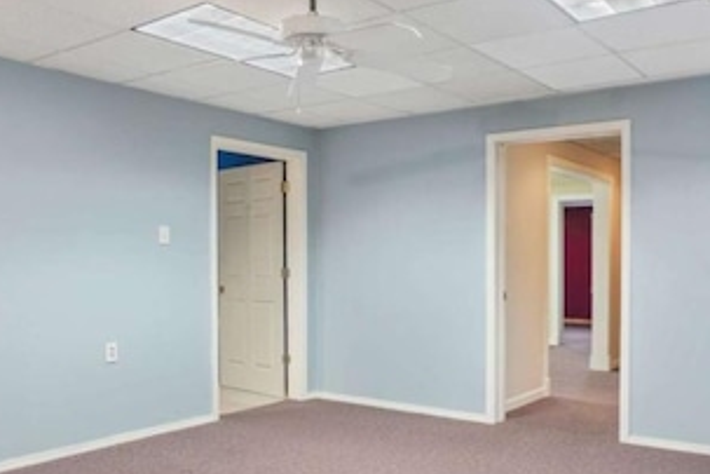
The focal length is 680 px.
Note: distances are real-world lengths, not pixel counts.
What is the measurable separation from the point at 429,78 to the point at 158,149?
6.45 feet

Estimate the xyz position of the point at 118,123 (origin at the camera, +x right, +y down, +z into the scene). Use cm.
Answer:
(-155, -74, 466)

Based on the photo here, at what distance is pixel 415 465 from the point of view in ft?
13.1

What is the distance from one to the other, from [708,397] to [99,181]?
13.6 ft

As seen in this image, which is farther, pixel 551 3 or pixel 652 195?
pixel 652 195

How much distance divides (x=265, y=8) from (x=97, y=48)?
1.21 meters

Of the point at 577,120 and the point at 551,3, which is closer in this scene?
the point at 551,3

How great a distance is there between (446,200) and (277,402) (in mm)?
2266

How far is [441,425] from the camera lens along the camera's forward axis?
4.96 m

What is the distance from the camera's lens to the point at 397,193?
5590mm

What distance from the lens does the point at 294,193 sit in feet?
19.8

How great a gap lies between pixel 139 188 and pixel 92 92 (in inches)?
26.7

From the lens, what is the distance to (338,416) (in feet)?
17.3

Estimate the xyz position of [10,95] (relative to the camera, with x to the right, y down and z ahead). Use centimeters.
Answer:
(-198, -81, 411)

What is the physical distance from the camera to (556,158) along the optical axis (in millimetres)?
6205

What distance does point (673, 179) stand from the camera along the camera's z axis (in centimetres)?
433

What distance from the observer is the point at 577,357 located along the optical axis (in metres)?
8.44

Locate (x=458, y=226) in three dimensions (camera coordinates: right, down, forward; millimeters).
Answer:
(815, -76, 5246)

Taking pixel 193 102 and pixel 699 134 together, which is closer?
pixel 699 134

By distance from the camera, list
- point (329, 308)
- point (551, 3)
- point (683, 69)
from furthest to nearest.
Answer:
point (329, 308)
point (683, 69)
point (551, 3)

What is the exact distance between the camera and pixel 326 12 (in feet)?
10.5

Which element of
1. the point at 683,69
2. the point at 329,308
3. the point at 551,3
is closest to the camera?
the point at 551,3

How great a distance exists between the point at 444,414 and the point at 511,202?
176 centimetres
